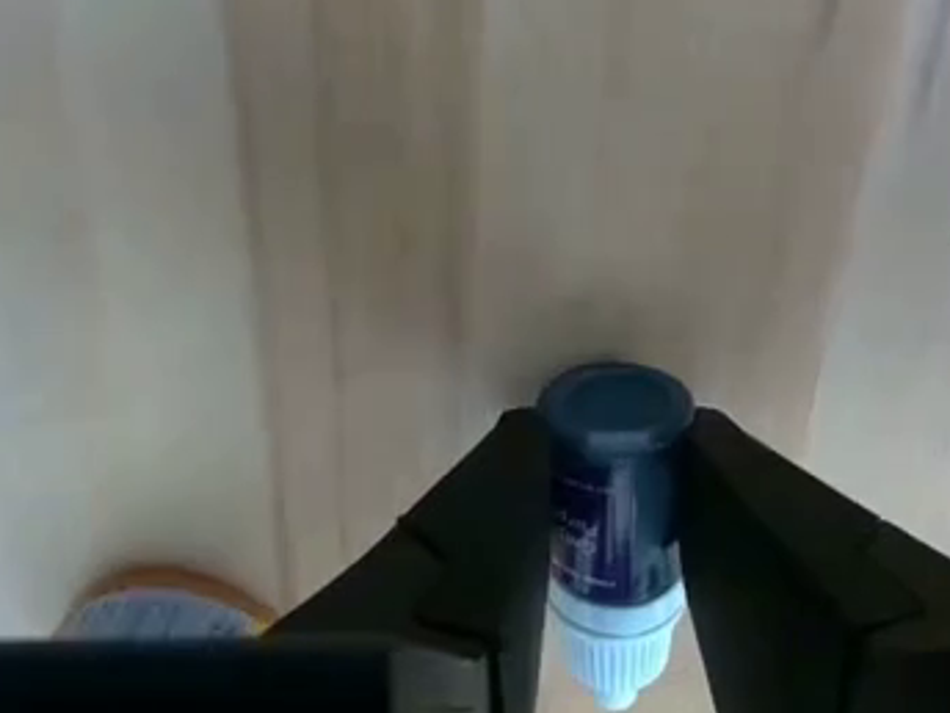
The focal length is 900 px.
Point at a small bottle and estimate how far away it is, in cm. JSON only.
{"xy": [614, 404], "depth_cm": 9.9}
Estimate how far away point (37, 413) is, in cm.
11.2
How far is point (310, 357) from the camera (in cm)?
10.9
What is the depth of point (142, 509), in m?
0.119
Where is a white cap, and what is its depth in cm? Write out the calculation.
Position in the image: (614, 637)
Edges: (563, 646), (671, 648)
Size in the image = sqrt((671 - 563)**2 + (648 - 646)**2) = 108 px
Real size ~ 1.3 cm
Distance = focal length * real size / size in the image = 900 * 1.3 / 108 = 10.8 cm
